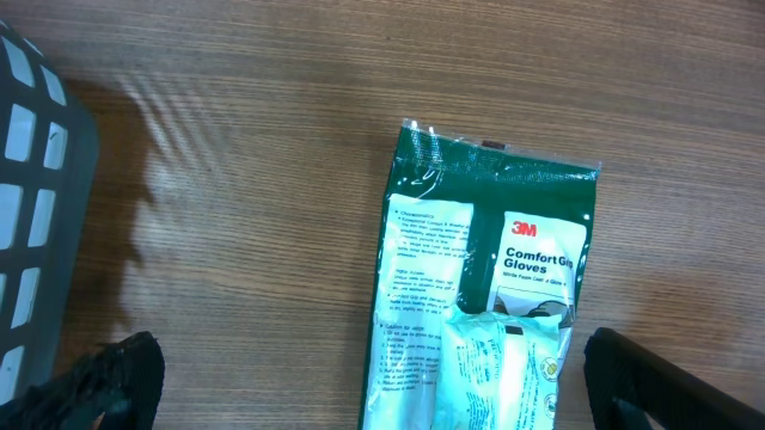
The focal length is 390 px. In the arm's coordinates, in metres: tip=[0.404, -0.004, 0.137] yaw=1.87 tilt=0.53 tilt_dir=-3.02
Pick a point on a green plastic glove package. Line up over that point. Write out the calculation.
Green plastic glove package: at (490, 204)
Going straight down, the gripper lands at: (357, 285)
Offset right in the image ≈ 0.078 m
Offset up in the image ≈ 0.050 m
Image right, in the arm's axes = (cos(yaw), sin(yaw)) = (cos(1.87), sin(1.87)) = (-0.295, 0.956)
Image up, in the arm's axes = (-sin(yaw), cos(yaw)) = (-0.956, -0.295)
Move = offset right * image right + offset up * image up = 0.078 * (-0.295, 0.956) + 0.050 * (-0.956, -0.295) = (-0.071, 0.060) m
Target = tip + move = (0.404, -0.004) + (-0.071, 0.060) = (0.333, 0.056) m
Length of the move = sqrt((-0.071)^2 + 0.060^2) = 0.093 m
Lined up before moving (within 0.02 m)? 0.093 >= 0.02, so no
